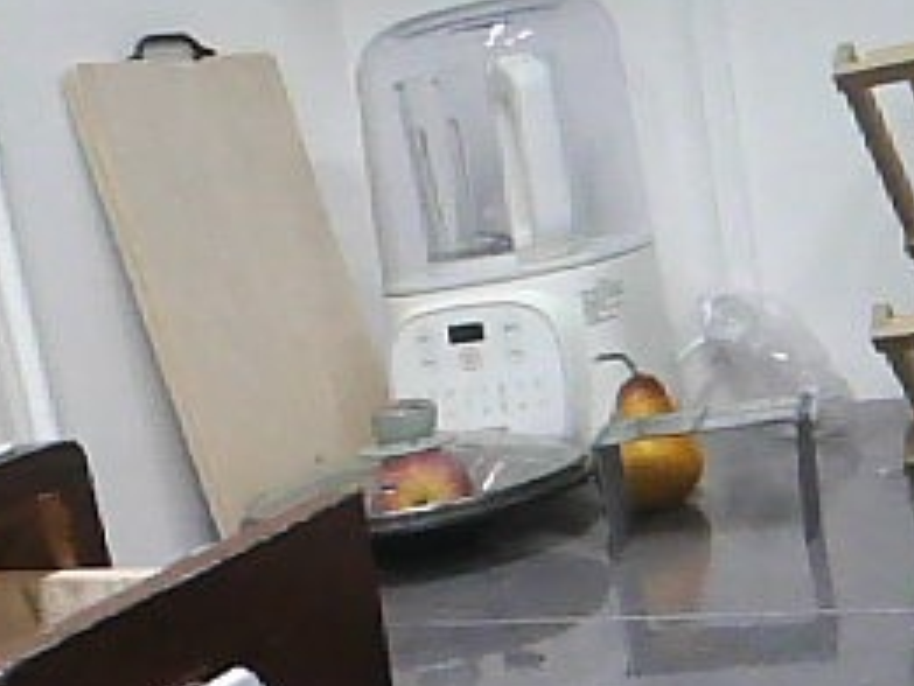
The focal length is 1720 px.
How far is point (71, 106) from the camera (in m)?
1.26
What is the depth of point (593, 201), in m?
1.36
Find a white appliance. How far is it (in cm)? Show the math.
Location: (502, 145)
Edge pixels: (381, 235), (642, 206)
Size in pixels = √((642 − 381)² + (235 − 206)²) = 263 px
Real size ≈ 20.9 cm
Distance from the camera = focal length × real size ÷ size in pixels = 1720 × 20.9 ÷ 263 = 136.7 cm
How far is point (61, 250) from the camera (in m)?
1.26
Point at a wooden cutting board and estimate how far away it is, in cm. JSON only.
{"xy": [197, 159], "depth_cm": 136.6}
